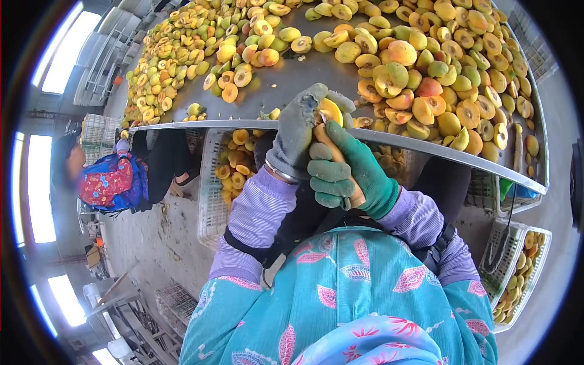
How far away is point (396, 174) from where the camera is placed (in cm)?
55.1

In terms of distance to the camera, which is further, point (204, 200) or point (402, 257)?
point (204, 200)

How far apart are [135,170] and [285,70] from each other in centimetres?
93.0

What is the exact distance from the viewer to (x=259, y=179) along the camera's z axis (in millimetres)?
276

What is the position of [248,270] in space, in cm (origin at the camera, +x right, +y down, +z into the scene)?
(-7.8, 12.9, 26.0)

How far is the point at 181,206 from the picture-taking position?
1213 mm

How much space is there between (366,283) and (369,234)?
0.09 m

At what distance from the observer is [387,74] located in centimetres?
31.4

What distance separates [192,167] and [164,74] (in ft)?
2.16

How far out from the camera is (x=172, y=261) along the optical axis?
124.5cm

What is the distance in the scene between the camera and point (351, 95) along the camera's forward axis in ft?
1.34

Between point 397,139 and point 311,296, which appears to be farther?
point 397,139

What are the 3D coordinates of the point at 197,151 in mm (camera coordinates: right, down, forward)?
(-705, -242, 1142)

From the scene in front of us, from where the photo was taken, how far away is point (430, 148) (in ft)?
0.96

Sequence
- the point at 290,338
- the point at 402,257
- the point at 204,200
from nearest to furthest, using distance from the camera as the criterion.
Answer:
the point at 290,338 < the point at 402,257 < the point at 204,200

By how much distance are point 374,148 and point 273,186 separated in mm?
474

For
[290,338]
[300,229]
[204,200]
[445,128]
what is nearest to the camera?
[290,338]

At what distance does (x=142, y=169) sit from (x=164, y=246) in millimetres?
872

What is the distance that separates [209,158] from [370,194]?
2.431ft

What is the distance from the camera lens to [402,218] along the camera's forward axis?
238 millimetres

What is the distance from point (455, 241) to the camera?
216 millimetres

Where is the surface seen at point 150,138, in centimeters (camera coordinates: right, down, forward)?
(-112.2, -35.6, 104.3)

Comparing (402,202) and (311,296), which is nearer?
(311,296)
